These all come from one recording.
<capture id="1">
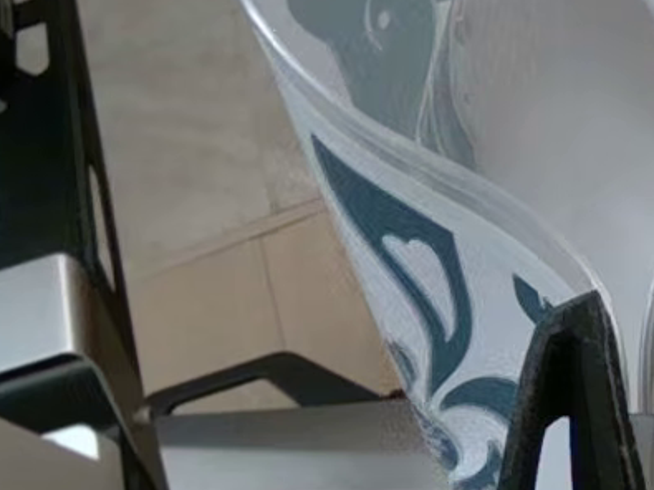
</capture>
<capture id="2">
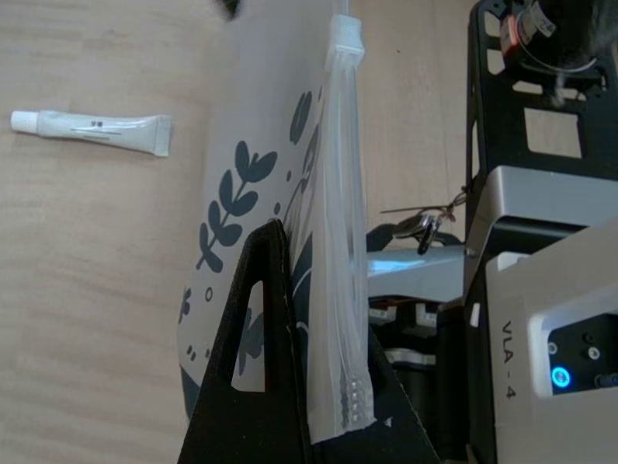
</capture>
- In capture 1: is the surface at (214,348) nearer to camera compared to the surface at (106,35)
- Yes.
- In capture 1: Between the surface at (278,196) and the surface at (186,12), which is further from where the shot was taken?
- The surface at (186,12) is further.
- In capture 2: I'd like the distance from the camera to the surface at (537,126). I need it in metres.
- That's 0.54 metres.
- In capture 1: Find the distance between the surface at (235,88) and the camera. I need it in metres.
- Roughly 1.46 metres.
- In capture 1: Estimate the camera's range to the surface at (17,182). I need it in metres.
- Estimated at 0.58 metres.
